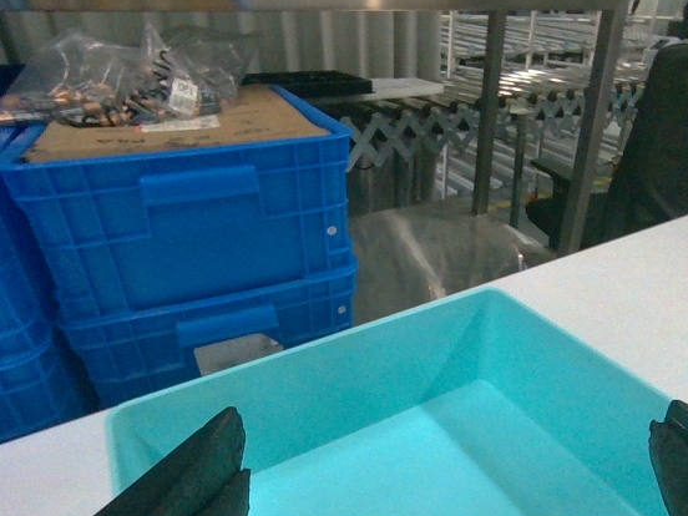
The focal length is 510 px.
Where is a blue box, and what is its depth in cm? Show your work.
Location: (140, 232)
Opposite edges: (33, 227), (345, 177)
Apparent span = √((345 − 33)² + (227 − 177)²) = 316 px
Physical span ≈ 29.0 cm
Depth = focal length × physical span / apparent span = 510 × 29.0 / 316 = 46.8 cm
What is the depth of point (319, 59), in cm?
190.6
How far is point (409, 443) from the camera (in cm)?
42.0
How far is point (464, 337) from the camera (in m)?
0.452
